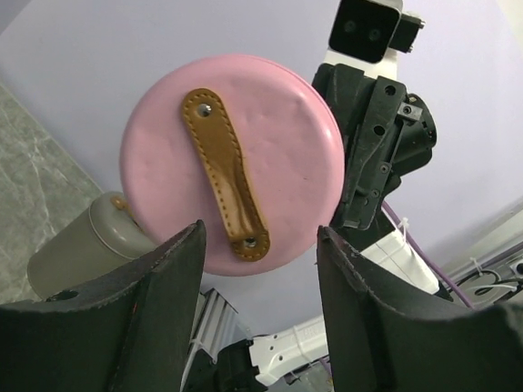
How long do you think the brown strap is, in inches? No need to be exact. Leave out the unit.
3

